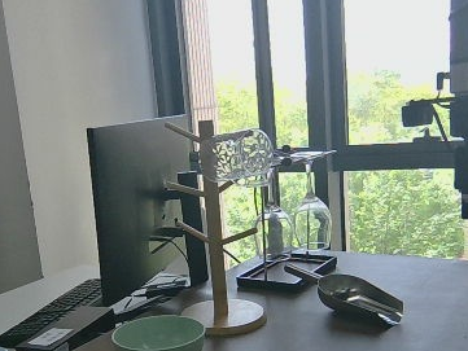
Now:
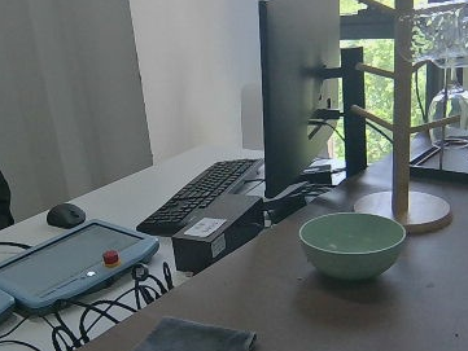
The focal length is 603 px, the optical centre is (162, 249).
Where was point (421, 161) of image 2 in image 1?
[254, 274]
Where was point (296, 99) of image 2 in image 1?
[133, 217]
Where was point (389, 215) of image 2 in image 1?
[210, 319]
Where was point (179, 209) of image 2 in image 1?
[38, 322]
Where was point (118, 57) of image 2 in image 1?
[10, 184]
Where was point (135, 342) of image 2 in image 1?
out of view
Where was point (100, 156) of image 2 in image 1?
out of view
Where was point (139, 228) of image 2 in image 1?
out of view
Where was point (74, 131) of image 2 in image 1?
out of view
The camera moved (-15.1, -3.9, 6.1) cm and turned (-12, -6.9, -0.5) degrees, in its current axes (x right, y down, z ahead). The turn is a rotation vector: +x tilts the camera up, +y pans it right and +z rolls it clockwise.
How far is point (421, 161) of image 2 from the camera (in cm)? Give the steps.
In image 1: (254, 274)
Lens distortion: small
Corrected for the turn = (254, 274) rotated by (12, 6.9, 0.5) degrees = (332, 147)
Disparity in x = 332 - 421 = -89 px
Pixels from centre = 332 - 162 = 170 px
Depth = (focal length * move right - pixels from centre * move ahead) / disparity = (603 * (-15.1) - 170 * 6.1) / (-89) = (-9105.3 - 1037) / (-89) = -10142.3 / (-89) = 114.0 cm
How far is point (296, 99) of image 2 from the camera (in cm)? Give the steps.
In image 1: (133, 217)
Lens distortion: small
Corrected for the turn = (133, 217) rotated by (12, 6.9, 0.5) degrees = (207, 87)
Disparity in x = 207 - 296 = -89 px
Pixels from centre = 207 - 162 = 45 px
Depth = (focal length * move right - pixels from centre * move ahead) / disparity = (603 * (-15.1) - 45 * 6.1) / (-89) = (-9105.3 - 274.5) / (-89) = -9379.8 / (-89) = 105.4 cm
